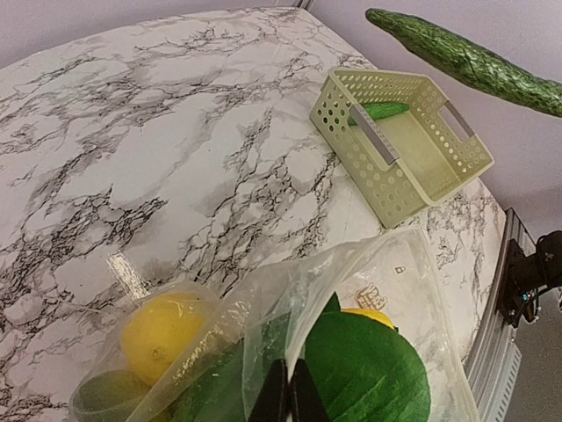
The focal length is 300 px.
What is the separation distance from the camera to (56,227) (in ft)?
0.68

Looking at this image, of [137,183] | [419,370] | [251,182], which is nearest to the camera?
[419,370]

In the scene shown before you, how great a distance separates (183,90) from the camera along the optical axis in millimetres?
336

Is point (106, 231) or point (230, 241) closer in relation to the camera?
point (106, 231)

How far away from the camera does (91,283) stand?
20.3 centimetres

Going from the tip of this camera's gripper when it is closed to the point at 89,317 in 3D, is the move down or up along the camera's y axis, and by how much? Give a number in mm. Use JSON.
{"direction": "down", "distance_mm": 27}

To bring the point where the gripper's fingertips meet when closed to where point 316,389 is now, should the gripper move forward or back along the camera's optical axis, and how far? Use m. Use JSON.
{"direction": "back", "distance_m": 0.022}

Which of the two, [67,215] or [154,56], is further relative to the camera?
[154,56]

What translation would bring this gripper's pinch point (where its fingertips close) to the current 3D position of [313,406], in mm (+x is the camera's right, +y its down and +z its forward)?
(6, -6, -29)

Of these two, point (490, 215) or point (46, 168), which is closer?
point (46, 168)

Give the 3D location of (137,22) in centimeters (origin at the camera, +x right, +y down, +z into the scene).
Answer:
(-24.9, -32.4, 37.9)

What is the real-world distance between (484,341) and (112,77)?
2.048 ft

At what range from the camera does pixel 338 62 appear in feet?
1.72

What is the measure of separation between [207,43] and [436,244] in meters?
0.46

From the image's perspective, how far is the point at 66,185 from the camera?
227mm

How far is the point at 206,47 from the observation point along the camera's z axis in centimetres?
39.5

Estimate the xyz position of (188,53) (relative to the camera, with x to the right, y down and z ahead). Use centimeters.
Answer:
(-14.4, -24.0, 37.4)

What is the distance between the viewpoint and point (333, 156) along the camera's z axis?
1.247 feet

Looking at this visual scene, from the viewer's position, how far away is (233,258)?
0.867ft

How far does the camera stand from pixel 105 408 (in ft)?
0.41

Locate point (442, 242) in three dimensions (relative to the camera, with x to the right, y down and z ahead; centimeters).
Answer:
(22.9, 3.7, 39.6)

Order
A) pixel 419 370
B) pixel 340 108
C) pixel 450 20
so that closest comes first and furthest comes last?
pixel 419 370 < pixel 340 108 < pixel 450 20

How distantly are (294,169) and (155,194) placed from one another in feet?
0.53

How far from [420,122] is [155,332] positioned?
567 millimetres

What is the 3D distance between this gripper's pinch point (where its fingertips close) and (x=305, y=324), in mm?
18

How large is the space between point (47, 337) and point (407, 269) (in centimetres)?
37.9

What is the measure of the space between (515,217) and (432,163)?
30.5 centimetres
